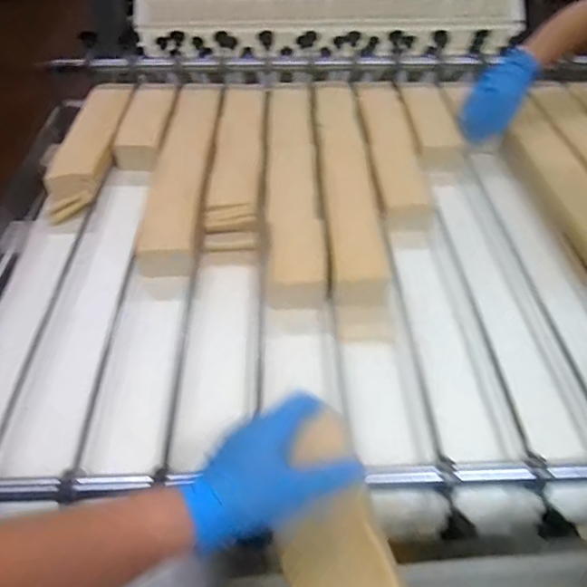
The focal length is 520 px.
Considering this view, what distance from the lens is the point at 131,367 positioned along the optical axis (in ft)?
2.178

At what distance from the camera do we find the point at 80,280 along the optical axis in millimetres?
739

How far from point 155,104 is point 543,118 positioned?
730 millimetres

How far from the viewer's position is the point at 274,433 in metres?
0.432

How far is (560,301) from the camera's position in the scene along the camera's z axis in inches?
28.22

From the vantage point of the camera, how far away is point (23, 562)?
0.331 m

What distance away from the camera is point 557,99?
1.010m

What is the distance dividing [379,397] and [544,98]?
2.408 ft

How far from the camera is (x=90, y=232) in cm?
82.0

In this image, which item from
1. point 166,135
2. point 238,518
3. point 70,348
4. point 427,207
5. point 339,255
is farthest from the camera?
point 166,135

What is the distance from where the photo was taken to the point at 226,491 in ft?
1.346

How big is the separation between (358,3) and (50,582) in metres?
1.621

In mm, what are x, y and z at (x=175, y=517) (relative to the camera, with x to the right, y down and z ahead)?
(-88, 166, 387)

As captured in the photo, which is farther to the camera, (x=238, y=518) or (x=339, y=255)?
(x=339, y=255)

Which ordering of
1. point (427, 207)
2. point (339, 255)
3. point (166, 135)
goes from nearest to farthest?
point (339, 255), point (427, 207), point (166, 135)

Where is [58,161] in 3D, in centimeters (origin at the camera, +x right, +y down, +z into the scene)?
(-40.7, -22.8, 90.6)

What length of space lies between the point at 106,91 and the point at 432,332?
0.795 m

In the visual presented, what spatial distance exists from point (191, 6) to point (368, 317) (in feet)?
4.056

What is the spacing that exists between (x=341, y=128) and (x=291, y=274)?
0.382 metres

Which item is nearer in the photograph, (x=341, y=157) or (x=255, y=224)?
(x=255, y=224)

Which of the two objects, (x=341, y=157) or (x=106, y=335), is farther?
(x=341, y=157)

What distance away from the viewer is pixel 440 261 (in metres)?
0.788

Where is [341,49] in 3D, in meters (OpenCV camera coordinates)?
(0.118, -0.607, 1.299)
